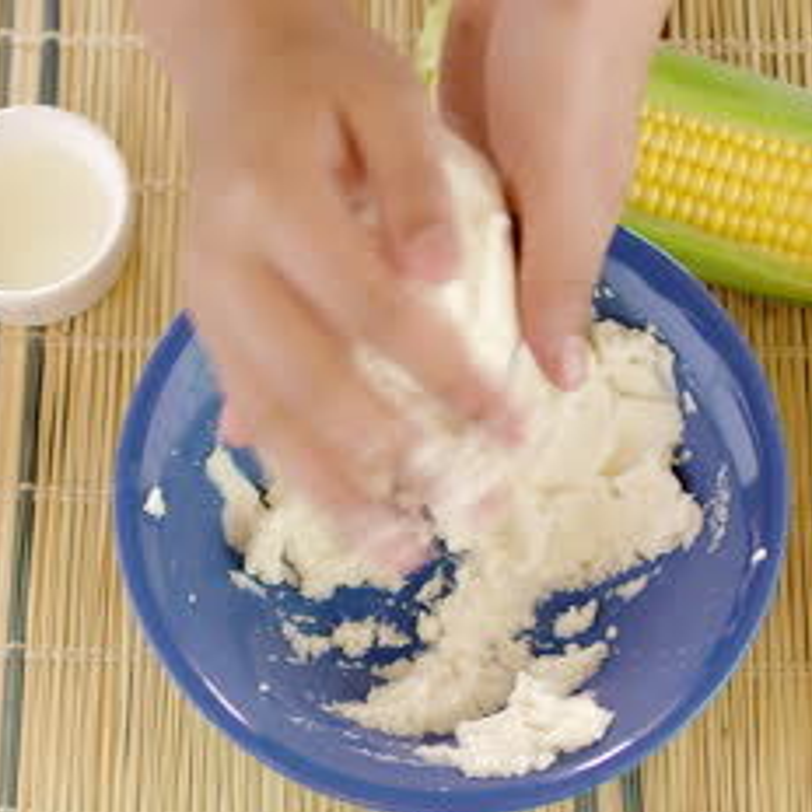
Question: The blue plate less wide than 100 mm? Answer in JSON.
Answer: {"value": false}

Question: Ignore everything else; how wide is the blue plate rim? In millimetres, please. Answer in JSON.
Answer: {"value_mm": 170}

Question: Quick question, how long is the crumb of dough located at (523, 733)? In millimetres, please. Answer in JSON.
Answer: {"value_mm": 48}

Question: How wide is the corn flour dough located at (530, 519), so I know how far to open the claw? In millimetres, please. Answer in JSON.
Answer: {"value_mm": 130}

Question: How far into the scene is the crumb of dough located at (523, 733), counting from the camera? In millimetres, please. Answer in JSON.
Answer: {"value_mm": 649}

